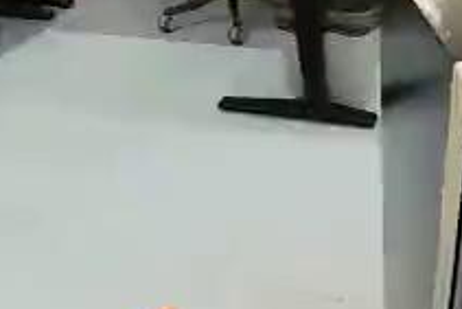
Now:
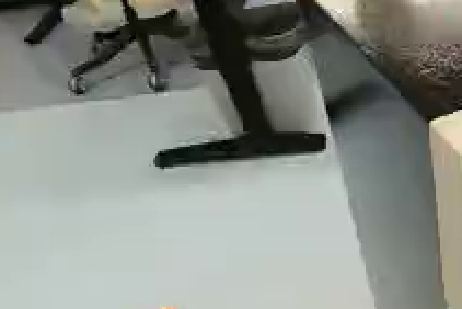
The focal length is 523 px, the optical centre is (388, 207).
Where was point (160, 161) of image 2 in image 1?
[223, 105]
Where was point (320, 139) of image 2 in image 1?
[371, 117]
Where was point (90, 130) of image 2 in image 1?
[168, 65]
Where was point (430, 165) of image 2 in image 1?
[452, 104]
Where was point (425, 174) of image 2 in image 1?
[447, 113]
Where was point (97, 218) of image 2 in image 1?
[156, 141]
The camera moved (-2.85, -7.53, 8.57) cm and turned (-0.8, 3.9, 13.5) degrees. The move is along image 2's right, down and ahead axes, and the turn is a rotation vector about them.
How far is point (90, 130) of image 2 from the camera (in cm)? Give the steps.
Same point in image 1: (168, 65)
Lens distortion: small
Without the rotation = (168, 65) rotated by (0.8, -3.9, -13.5) degrees = (95, 114)
Parallax in y = 114 - 130 = -16 px
Pixels from centre = 114 - 207 = -93 px
Depth = (focal length * move down - pixels from centre * move ahead) / parallax = (523 * (-7.53) - (-93) * 8.57) / (-16) = (-3938.19 - (-797.01)) / (-16) = -3141.18 / (-16) = 196.3 cm
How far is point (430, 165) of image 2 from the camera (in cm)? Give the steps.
Same point in image 1: (452, 104)
Lens distortion: small
Without the rotation = (452, 104) rotated by (0.8, -3.9, -13.5) degrees = (390, 89)
Parallax in y = 89 - 165 = -76 px
Pixels from centre = 89 - 207 = -118 px
Depth = (focal length * move down - pixels from centre * move ahead) / parallax = (523 * (-7.53) - (-118) * 8.57) / (-76) = (-3938.19 - (-1011.26)) / (-76) = -2926.93 / (-76) = 38.5 cm
